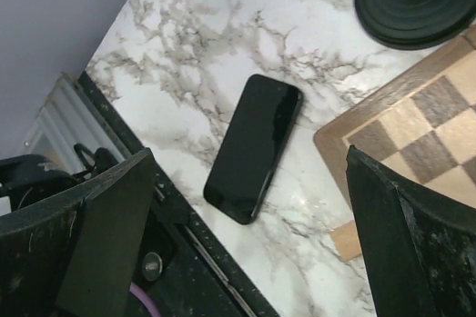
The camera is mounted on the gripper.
Which of these is closer to the viewer: the black phone @ 268,104 or the chessboard @ 460,124?
The chessboard
Can u tell how long the black phone @ 268,104 is
14.6 cm
Could you tell me how far apart the chessboard @ 460,124 and the black phone @ 268,104 really are?
17.6 cm
